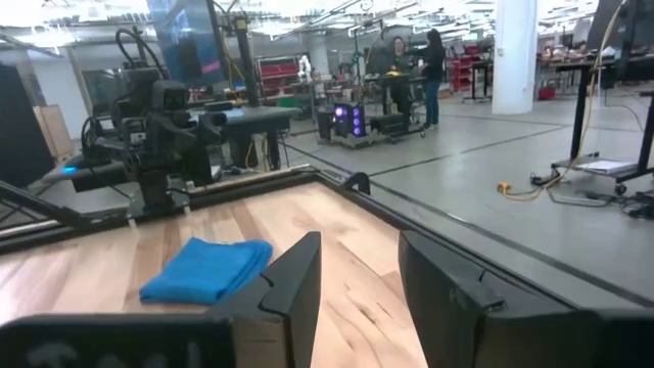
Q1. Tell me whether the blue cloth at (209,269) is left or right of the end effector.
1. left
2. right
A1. 1

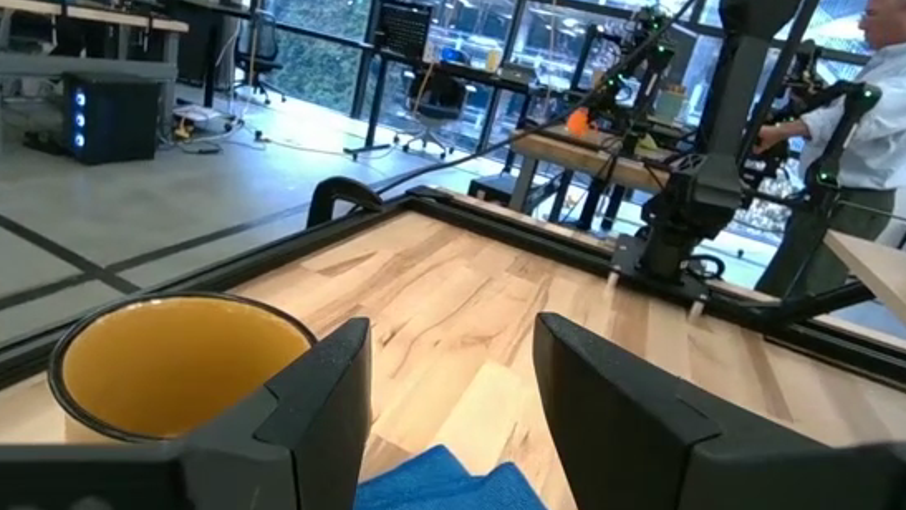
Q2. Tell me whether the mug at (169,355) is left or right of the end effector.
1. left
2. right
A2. 1

